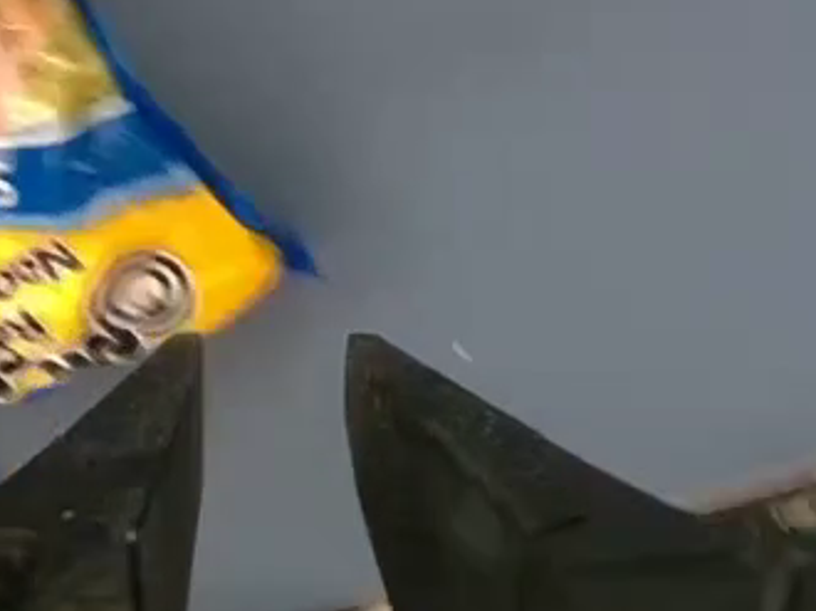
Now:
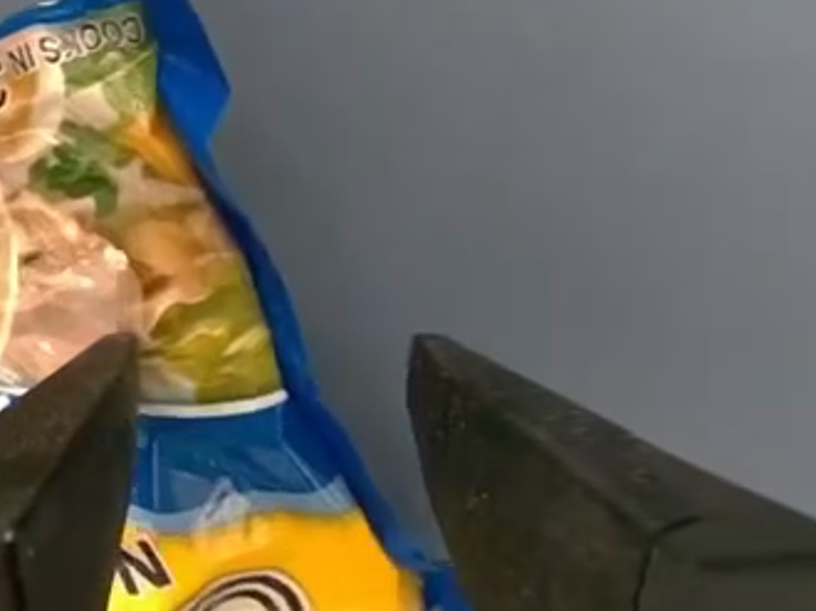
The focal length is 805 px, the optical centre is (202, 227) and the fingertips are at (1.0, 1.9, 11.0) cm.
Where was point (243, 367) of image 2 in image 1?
[91, 89]
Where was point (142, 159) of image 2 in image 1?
out of view
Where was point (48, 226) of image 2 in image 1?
out of view
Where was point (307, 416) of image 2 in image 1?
[150, 120]
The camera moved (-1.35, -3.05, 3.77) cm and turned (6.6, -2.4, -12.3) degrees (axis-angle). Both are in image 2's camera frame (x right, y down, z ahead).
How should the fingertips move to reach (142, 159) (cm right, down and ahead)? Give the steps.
In image 1: out of view, so can't triangulate
Depth by eye ≈ 9.5 cm
Right of the camera = (x − centre x) × depth / focal length = (142 − 202) × 9.5 / 805 = -0.7 cm
Down from the camera = (y − centre y) × depth / focal length = (159 − 227) × 9.5 / 805 = -0.8 cm
Offset = (right, down, depth) − fingertips = (-0.7, -0.8, 9.5) − (1.0, 1.9, 11.0) = (-1.7, -2.7, -1.5) cm
Would the fingertips close on that exact spot? no
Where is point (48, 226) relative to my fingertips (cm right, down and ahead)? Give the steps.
In image 1: out of view, so can't triangulate
Depth by eye ≈ 9.9 cm
Right of the camera = (x − centre x) × depth / focal length = (48 − 202) × 9.9 / 805 = -1.9 cm
Down from the camera = (y − centre y) × depth / focal length = (226 − 227) × 9.9 / 805 = 0.0 cm
Offset = (right, down, depth) − fingertips = (-1.9, 0.0, 9.9) − (1.0, 1.9, 11.0) = (-2.9, -1.9, -1.1) cm
Would the fingertips close on that exact spot? no
